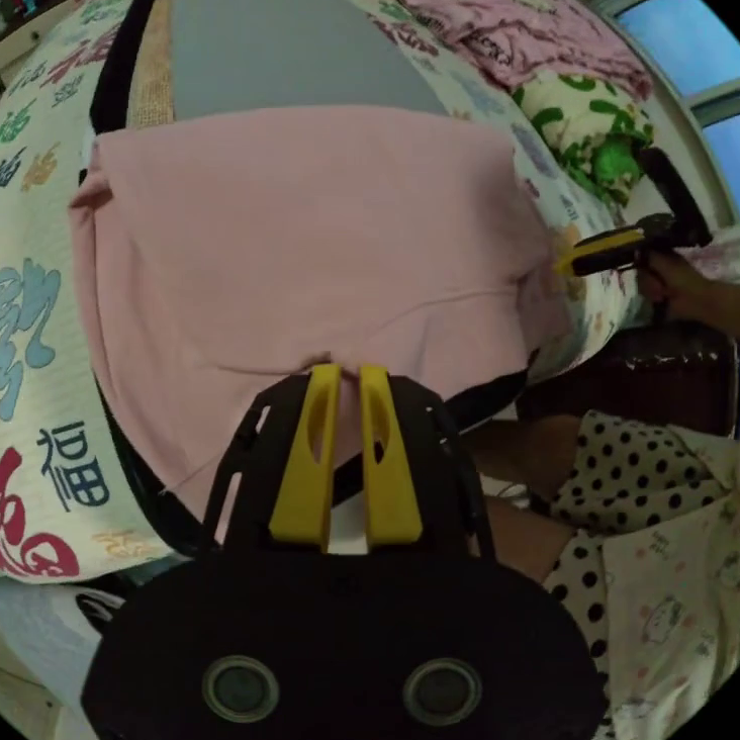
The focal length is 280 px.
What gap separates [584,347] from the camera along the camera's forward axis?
2.148 feet

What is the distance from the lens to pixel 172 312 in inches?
9.47

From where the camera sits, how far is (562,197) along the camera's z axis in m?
0.643

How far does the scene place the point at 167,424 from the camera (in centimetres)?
23.6

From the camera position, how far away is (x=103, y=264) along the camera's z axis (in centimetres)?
19.9

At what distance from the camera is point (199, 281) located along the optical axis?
9.38 inches

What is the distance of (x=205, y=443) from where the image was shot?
24.8 centimetres

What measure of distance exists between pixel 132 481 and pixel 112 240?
264 mm

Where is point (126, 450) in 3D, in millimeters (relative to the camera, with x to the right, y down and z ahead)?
(-260, 90, 229)

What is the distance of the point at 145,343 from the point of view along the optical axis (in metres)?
0.229

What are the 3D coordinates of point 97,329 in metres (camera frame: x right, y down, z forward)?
(-0.267, -0.038, 0.197)

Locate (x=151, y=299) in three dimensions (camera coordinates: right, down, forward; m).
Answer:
(-0.224, -0.071, 0.232)

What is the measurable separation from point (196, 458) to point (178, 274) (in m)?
0.188

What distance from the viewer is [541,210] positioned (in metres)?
0.562
